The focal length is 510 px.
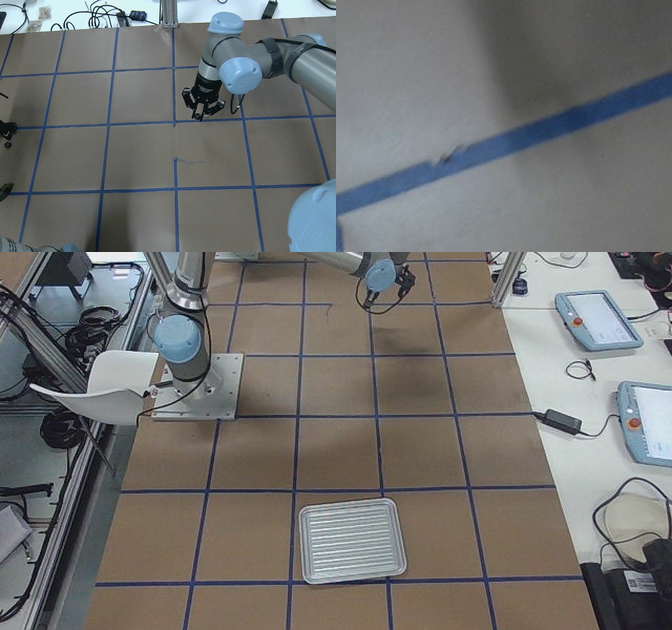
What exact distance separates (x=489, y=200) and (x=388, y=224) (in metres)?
0.045

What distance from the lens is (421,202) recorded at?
0.212 metres

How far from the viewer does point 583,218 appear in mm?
218

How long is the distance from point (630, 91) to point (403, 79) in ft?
0.279

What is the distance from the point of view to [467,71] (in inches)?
7.57

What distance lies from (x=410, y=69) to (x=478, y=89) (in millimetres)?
26

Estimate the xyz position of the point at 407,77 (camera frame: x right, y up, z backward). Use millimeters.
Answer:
(-36, 18, -192)

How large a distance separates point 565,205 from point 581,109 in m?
0.042

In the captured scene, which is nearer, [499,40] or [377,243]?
[499,40]

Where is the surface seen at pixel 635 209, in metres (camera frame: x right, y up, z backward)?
(0.055, -0.035, -0.218)

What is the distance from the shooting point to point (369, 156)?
0.204m

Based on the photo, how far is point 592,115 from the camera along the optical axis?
201 millimetres

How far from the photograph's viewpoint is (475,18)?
0.185 metres

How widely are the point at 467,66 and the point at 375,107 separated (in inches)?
1.54

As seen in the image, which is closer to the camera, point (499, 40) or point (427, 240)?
point (499, 40)

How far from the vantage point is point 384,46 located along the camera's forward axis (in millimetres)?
187

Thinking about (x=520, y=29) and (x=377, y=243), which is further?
(x=377, y=243)

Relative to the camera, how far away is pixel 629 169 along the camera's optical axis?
210mm

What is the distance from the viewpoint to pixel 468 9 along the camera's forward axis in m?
0.184

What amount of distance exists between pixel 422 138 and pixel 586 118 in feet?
0.211

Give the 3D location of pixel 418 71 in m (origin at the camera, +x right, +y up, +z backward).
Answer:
(-0.032, 0.020, -0.192)
